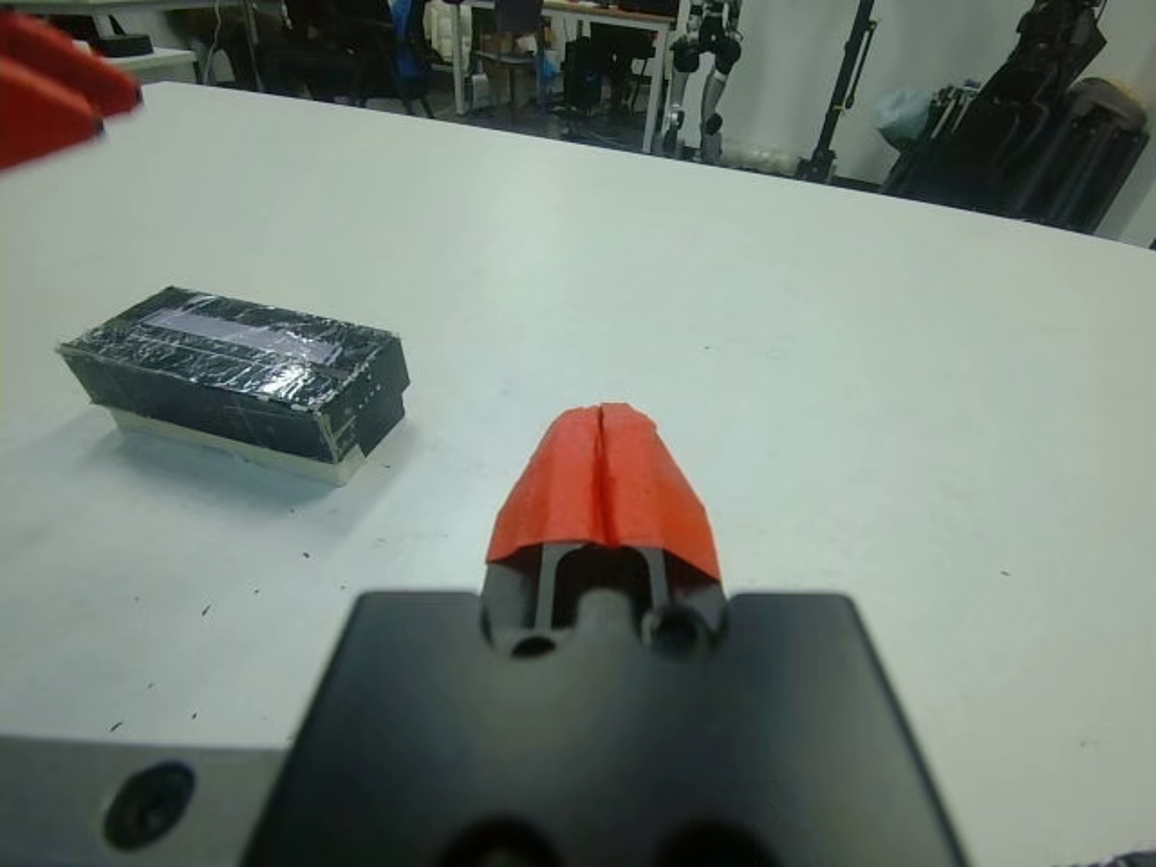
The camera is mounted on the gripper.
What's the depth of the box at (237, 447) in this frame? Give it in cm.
Roughly 20.2 cm from the viewpoint.
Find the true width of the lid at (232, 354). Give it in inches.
That'd be about 2.2 in.
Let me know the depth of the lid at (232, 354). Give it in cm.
About 19.4 cm.
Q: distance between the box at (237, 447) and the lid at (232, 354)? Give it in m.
That's roughly 0.034 m.
